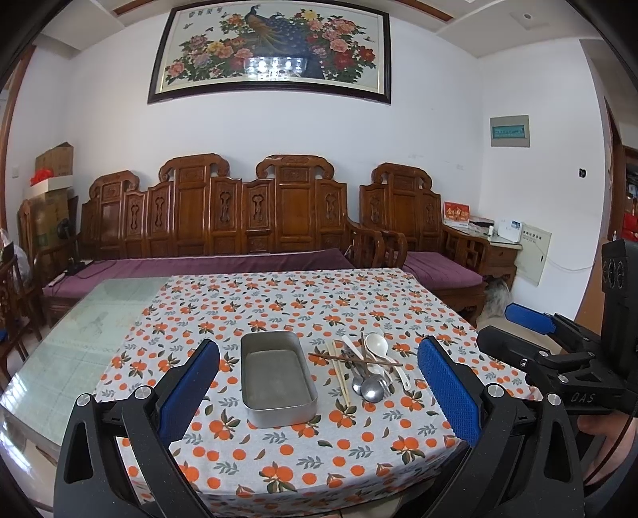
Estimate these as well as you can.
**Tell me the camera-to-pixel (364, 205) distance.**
168 centimetres

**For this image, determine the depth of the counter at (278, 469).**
27 centimetres

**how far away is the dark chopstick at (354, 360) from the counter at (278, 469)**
28 centimetres

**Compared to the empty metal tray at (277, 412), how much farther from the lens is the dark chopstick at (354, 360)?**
17 centimetres

